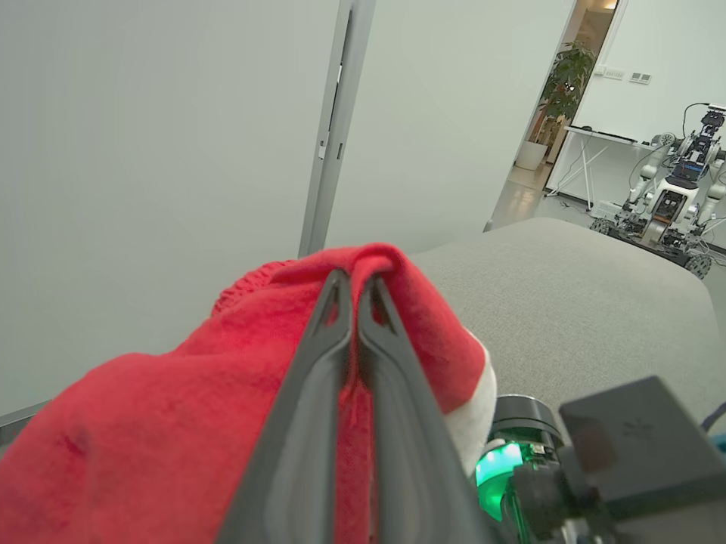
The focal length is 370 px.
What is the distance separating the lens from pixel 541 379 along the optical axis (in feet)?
1.466

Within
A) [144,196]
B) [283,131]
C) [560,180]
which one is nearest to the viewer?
[144,196]

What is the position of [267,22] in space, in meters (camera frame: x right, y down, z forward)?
(-0.144, -0.379, 0.532)

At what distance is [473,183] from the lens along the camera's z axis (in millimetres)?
1303

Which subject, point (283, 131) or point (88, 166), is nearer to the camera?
point (88, 166)

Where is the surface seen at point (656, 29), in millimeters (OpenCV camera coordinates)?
(2491, -2064, 3054)

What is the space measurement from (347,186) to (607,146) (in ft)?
12.190

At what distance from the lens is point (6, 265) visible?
1.397 ft

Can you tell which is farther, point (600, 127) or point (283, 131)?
point (600, 127)

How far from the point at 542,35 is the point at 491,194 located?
552 mm

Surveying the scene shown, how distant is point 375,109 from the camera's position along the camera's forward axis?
0.790 metres

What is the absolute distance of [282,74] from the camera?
593mm

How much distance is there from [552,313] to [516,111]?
982 millimetres

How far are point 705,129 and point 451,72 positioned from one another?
1.963m

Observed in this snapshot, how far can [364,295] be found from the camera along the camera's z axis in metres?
0.097

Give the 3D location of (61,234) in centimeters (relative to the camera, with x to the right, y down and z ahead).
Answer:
(-39.9, -4.9, 45.8)

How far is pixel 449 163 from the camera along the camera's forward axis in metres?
1.123

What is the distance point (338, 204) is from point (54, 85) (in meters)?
0.552

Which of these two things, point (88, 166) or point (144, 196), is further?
point (144, 196)

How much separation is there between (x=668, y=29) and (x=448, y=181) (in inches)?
133.46

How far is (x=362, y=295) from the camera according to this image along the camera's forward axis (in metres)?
0.097

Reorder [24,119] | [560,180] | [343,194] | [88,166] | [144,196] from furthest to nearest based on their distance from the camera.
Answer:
[560,180]
[343,194]
[144,196]
[88,166]
[24,119]

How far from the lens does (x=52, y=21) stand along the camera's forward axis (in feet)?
1.159
